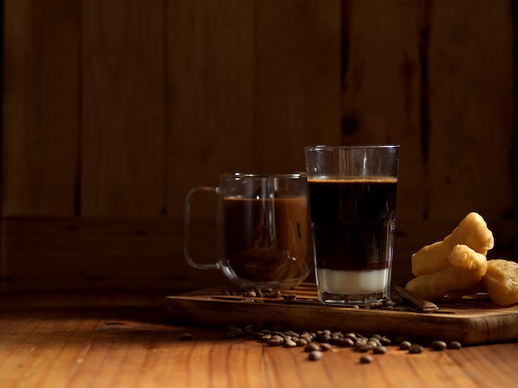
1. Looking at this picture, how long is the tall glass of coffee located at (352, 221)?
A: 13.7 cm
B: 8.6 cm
A: 13.7 cm
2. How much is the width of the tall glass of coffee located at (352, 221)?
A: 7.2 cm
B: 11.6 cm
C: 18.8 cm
A: 7.2 cm
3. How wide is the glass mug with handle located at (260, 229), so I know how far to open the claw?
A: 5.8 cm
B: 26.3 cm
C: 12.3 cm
C: 12.3 cm
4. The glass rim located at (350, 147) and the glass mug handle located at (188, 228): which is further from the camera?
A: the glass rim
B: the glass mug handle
B: the glass mug handle
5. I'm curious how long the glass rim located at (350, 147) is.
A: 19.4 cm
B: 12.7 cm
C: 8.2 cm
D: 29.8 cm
C: 8.2 cm
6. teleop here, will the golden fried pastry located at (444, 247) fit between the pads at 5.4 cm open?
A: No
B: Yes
B: Yes
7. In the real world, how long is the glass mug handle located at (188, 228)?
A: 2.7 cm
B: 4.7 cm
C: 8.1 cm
C: 8.1 cm
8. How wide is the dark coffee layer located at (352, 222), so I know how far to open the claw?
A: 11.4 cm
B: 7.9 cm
B: 7.9 cm
